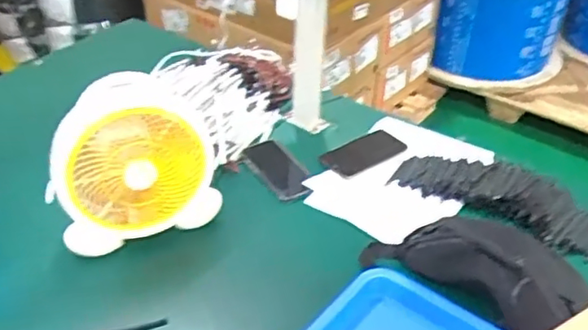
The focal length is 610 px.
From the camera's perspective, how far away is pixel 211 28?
2040 mm

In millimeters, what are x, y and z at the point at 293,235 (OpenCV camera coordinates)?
(-1, 107, 925)

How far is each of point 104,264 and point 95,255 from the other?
20mm

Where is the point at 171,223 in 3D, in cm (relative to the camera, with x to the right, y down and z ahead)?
(-18.0, 8.7, 89.3)

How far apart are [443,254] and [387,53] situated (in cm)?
143.2

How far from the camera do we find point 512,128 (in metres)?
2.289

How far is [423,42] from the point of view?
2.306 metres

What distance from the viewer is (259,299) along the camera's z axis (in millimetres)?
837

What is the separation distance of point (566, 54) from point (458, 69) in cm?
49.9

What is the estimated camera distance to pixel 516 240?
803 millimetres

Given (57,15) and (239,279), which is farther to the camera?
(57,15)

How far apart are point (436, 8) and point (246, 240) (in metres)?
1.683

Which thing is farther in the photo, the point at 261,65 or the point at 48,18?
the point at 48,18

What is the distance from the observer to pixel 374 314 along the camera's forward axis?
77.6 centimetres

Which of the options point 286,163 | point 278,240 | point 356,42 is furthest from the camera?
point 356,42

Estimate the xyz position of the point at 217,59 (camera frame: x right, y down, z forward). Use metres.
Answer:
(-0.148, -0.205, 1.183)

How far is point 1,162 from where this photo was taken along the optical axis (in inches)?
39.22

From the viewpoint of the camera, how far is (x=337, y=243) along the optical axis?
0.926 metres

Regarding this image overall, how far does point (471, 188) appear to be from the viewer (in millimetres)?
967

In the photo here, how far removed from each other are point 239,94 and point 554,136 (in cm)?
156.6

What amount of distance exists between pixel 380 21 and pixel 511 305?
1.367 meters

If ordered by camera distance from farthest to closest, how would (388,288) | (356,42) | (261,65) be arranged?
(356,42) → (261,65) → (388,288)

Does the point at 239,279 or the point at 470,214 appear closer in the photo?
the point at 239,279
